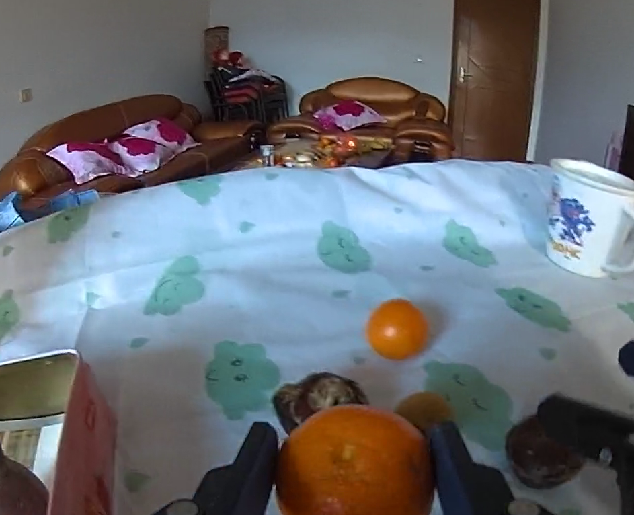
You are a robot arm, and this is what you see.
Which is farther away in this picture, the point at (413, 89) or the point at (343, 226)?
the point at (413, 89)

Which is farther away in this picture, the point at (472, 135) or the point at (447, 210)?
the point at (472, 135)

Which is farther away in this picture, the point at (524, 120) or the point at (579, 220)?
the point at (524, 120)

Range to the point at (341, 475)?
approx. 9.2cm

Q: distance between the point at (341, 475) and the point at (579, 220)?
approx. 33.6cm

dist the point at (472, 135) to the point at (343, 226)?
approx. 412.8cm

